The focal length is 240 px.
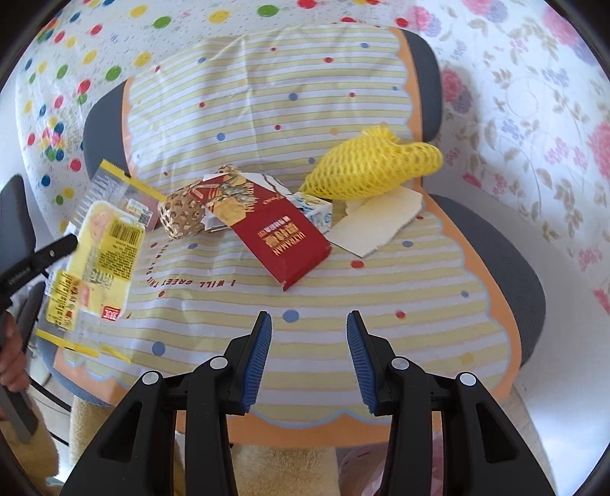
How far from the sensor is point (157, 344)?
18.6 cm

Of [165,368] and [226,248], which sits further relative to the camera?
[226,248]

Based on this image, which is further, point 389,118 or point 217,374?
point 389,118

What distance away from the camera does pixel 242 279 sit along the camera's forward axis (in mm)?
247

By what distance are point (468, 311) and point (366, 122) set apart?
1.110ft

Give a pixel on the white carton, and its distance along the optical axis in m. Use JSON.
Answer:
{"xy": [318, 210], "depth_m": 0.287}

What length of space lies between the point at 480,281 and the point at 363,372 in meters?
0.215

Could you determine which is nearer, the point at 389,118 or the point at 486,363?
the point at 486,363

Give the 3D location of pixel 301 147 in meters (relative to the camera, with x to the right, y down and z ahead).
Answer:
(-0.010, -0.193, 0.372)

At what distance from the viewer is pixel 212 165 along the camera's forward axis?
0.371 meters

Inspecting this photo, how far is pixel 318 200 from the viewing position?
1.006 ft

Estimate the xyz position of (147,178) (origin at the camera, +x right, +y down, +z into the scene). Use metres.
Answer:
(-0.332, -0.170, 0.383)

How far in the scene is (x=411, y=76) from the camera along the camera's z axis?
29.6cm

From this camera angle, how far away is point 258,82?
0.303m

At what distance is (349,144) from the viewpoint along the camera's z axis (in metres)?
0.286

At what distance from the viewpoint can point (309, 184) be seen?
1.025 ft

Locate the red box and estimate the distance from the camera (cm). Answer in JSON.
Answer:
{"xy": [283, 237], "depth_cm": 24.6}

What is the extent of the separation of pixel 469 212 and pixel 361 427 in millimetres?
349

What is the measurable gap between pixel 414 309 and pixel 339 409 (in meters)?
0.115
